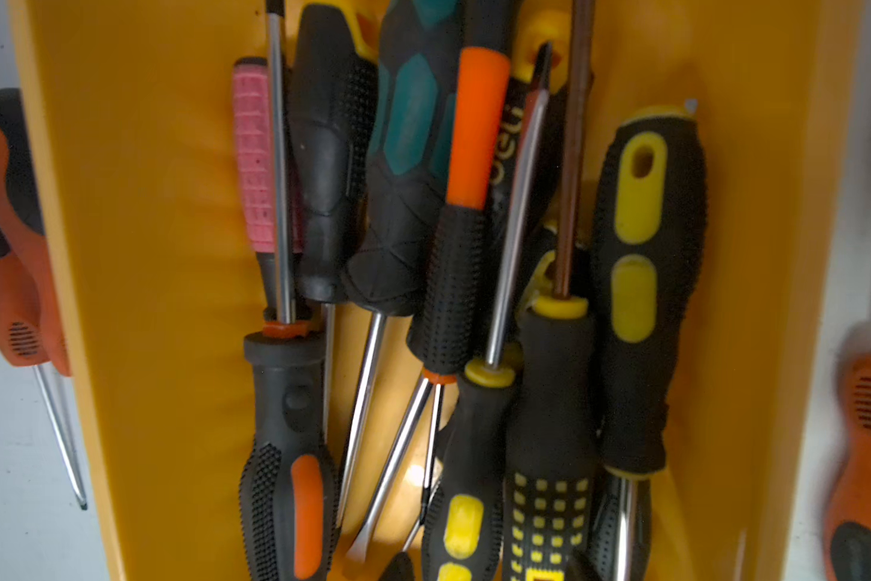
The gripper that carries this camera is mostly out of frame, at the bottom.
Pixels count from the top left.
I want to touch the storage box @ (145, 299). How should I move, in my own frame, in cm?
=> 9.3 left, then 4.9 up, then 4.0 forward
